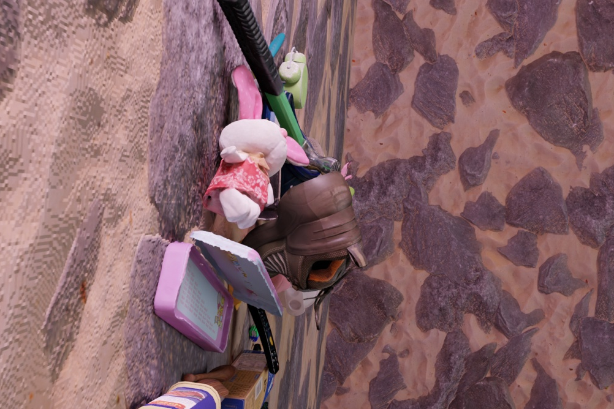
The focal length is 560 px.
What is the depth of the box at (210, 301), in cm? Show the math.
Opposite edges: (153, 306), (281, 306)
Actual span across the line of sight ≈ 13.7 cm
Apparent span = 281 - 153 = 128 px
Depth = focal length · actual span / apparent span = 560 · 13.7 / 128 = 59.9 cm
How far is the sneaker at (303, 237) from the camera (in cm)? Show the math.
Opposite edges: (352, 189), (270, 275)
Actual span across the line of sight ≈ 14.2 cm
Apparent span = √((352 - 270)² + (275 - 189)²) = 119 px
Depth = focal length · actual span / apparent span = 560 · 14.2 / 119 = 66.8 cm
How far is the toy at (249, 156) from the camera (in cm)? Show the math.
Opposite edges: (249, 70), (216, 213)
Actual span across the line of sight ≈ 17.0 cm
Apparent span = √((249 - 216)² + (213 - 70)²) = 147 px
Depth = focal length · actual span / apparent span = 560 · 17.0 / 147 = 64.8 cm
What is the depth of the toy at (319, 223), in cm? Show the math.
Opposite edges: (323, 172), (323, 289)
Actual span across the line of sight ≈ 17.8 cm
Apparent span = 289 - 172 = 117 px
Depth = focal length · actual span / apparent span = 560 · 17.8 / 117 = 85.2 cm
